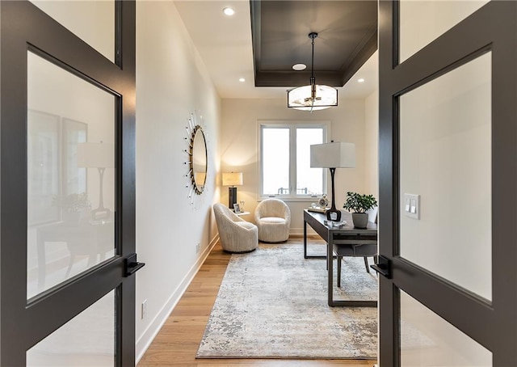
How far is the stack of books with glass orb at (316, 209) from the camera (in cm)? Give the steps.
Edge pixels: (308, 207), (326, 211)
True span ≈ 26.7 cm
Span in pixels = √((326 - 308)² + (211 - 207)²) = 18 px
Focal length ≈ 270 px
Depth = focal length × true span / span in pixels = 270 × 26.7 / 18 = 400.5 cm
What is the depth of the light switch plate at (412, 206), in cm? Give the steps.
Edge pixels: (412, 194), (411, 217)
True span ≈ 10.3 cm
Span in pixels = √((412 - 411)² + (217 - 194)²) = 23 px
Depth = focal length × true span / span in pixels = 270 × 10.3 / 23 = 120.9 cm
